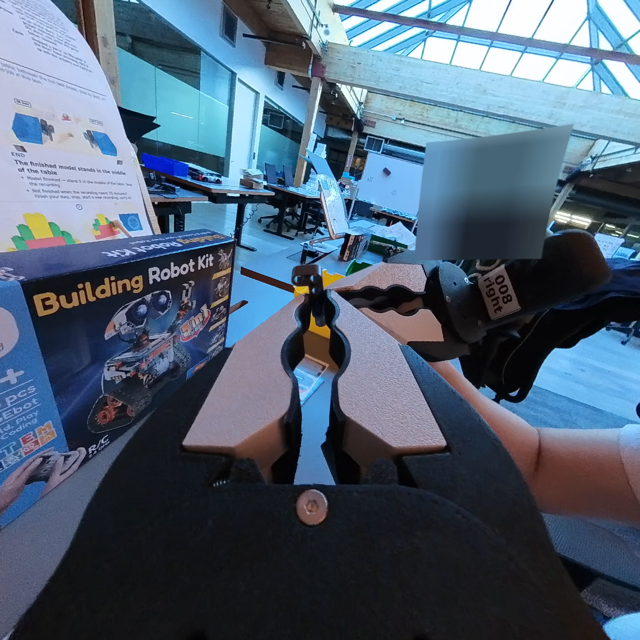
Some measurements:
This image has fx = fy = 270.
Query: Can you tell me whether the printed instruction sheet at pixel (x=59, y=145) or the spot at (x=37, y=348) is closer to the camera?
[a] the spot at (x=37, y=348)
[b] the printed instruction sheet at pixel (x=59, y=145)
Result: a
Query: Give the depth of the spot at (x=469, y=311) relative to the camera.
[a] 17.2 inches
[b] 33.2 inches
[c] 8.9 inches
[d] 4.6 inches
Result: c
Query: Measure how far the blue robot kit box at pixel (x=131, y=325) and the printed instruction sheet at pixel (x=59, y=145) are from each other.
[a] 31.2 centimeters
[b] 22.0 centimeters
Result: b
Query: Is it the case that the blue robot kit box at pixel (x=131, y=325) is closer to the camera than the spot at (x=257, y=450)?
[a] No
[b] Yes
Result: a
